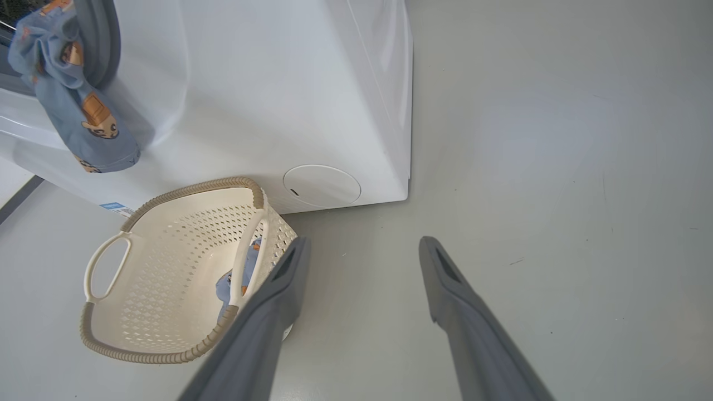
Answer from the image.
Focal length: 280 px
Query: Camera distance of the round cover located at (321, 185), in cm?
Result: 37.0 cm
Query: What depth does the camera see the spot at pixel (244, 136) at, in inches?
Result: 11.6 in
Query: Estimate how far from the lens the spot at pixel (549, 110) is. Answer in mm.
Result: 384 mm
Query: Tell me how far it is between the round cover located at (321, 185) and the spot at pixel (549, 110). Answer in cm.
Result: 34.4 cm
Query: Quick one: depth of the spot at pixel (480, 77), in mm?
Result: 468 mm
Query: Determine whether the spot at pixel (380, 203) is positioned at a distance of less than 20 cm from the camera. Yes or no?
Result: no
